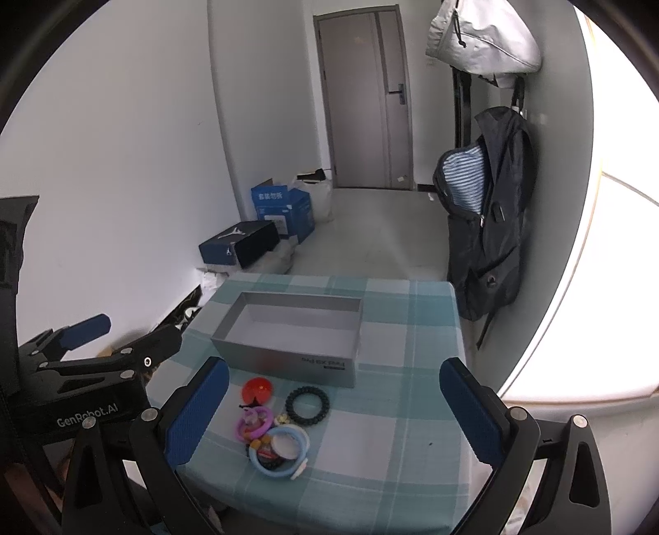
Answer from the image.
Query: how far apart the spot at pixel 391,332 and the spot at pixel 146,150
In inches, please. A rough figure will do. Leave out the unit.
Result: 45
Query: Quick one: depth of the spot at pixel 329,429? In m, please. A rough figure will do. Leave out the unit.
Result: 0.25
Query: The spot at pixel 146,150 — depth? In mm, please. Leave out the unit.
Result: 733
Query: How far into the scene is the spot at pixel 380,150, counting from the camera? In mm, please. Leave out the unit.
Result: 2218
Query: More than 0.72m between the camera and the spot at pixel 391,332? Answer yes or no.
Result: No.
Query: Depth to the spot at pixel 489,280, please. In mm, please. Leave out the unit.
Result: 443
